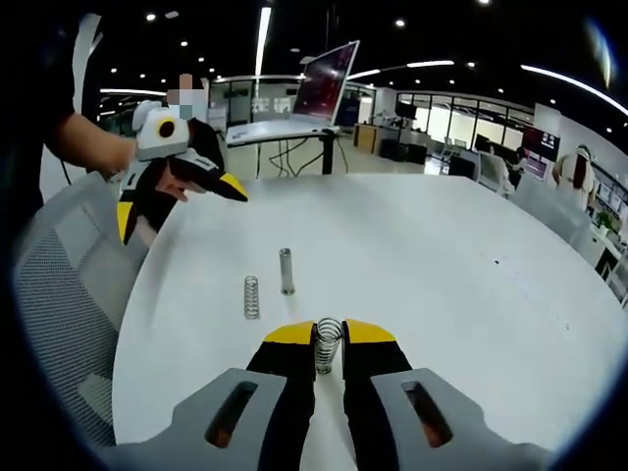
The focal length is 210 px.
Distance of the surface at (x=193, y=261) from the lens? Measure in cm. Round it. Depth: 26cm.
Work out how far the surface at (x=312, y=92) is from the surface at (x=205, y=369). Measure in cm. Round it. Around 67cm.
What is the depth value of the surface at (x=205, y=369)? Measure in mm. It's 134mm away.
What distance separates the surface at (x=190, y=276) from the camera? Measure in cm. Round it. The surface at (x=190, y=276) sits about 23cm away.
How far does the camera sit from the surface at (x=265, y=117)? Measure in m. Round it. About 4.77m from the camera.
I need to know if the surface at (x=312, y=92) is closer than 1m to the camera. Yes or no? Yes
